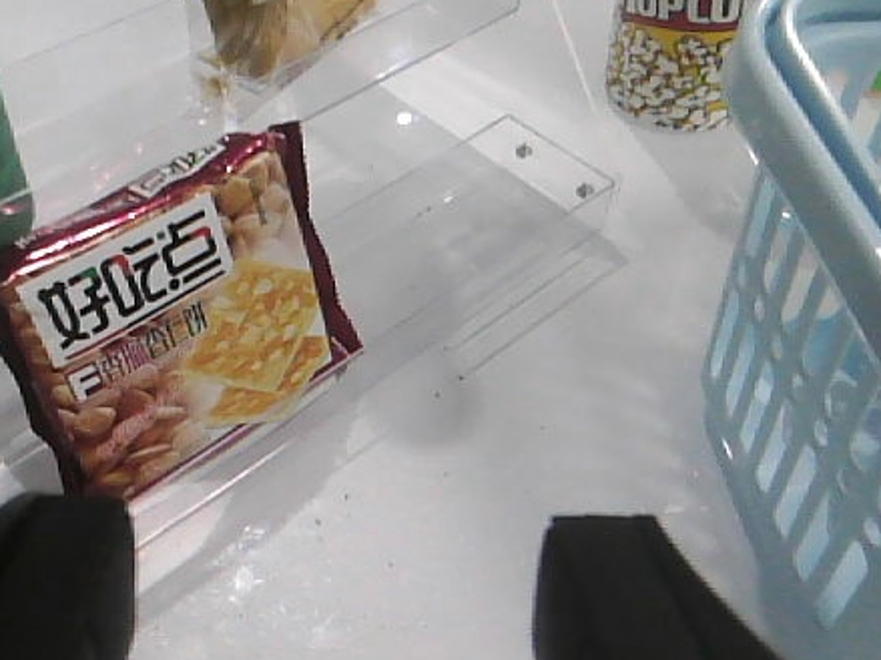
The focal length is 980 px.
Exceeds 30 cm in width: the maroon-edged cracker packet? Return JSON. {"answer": false}
